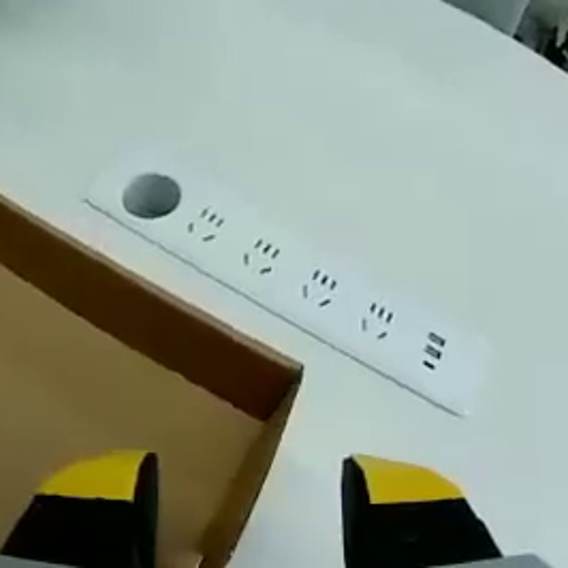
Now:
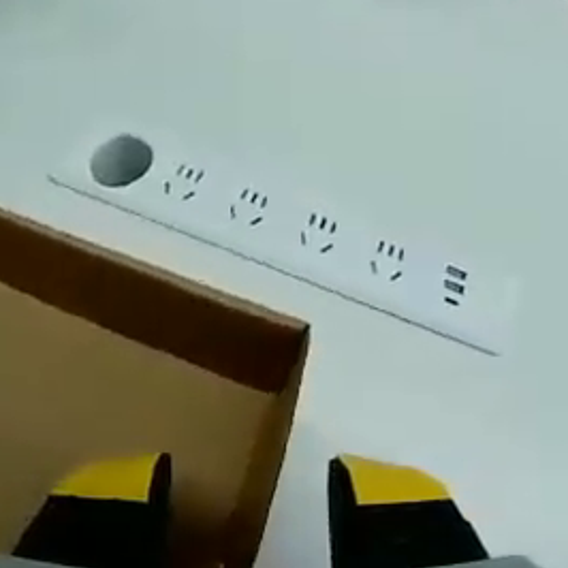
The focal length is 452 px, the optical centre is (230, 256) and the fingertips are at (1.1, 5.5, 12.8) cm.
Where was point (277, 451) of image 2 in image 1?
[258, 476]
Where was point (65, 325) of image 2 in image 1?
[80, 332]
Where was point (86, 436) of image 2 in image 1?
[87, 433]
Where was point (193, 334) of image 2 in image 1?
[197, 357]
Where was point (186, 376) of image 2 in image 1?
[186, 395]
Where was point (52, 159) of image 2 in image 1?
[87, 181]
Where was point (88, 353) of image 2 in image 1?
[99, 361]
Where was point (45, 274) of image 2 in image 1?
[69, 282]
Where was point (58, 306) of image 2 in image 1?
[77, 313]
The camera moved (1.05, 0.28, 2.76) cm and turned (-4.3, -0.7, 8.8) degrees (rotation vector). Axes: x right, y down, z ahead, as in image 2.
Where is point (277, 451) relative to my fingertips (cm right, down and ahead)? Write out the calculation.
Same point in image 1: (258, 476)
Lens distortion: too large to triangulate
Depth: about 11.4 cm
Right of the camera: about 1.3 cm
Down from the camera: about 5.3 cm
Offset = (right, down, depth) - fingertips = (1.3, 5.3, 11.4) - (1.1, 5.5, 12.8) = (0.2, -0.2, -1.4) cm
Would closing now pinch that exact spot? yes
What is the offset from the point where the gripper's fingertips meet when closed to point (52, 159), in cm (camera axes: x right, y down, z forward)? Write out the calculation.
Same point in image 1: (87, 181)
Lens distortion: too large to triangulate
Depth: about 27.4 cm
Right of the camera: about -11.6 cm
Down from the camera: about -6.4 cm
Offset = (right, down, depth) - fingertips = (-11.6, -6.4, 27.4) - (1.1, 5.5, 12.8) = (-12.7, -11.9, 14.6) cm
Would closing now pinch that exact spot? no
